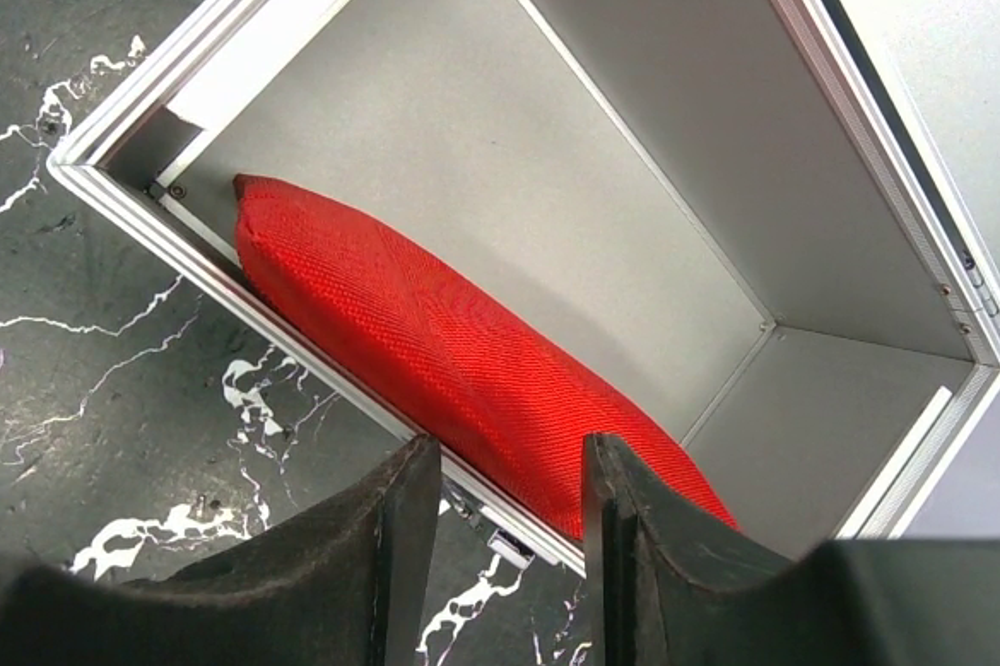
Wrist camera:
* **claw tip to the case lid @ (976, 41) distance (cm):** 20
